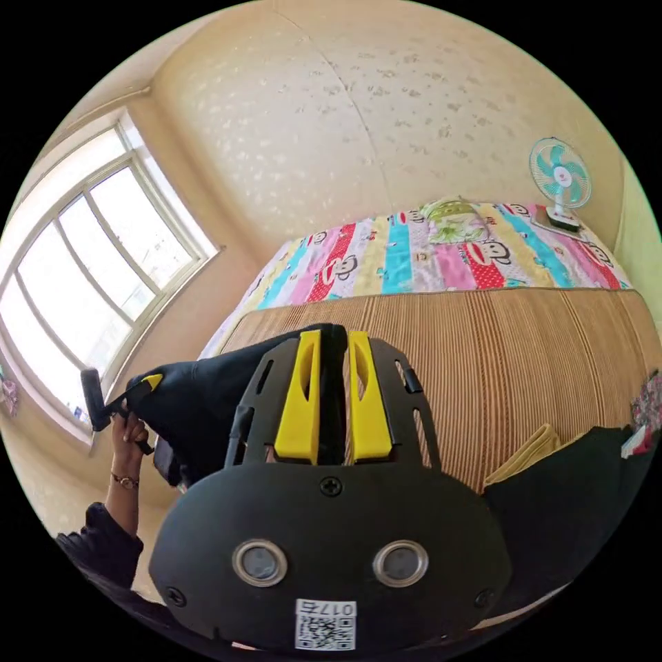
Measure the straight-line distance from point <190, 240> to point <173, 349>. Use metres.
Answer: 0.96 meters.
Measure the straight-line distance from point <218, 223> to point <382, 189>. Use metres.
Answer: 1.38 meters.
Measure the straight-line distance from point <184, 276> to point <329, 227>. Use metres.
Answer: 1.24 meters.
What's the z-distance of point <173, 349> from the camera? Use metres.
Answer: 1.18 meters.
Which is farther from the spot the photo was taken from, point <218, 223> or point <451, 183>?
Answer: Point <218, 223>.
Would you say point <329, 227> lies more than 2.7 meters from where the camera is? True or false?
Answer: False.
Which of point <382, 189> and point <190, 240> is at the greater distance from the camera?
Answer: Point <190, 240>.
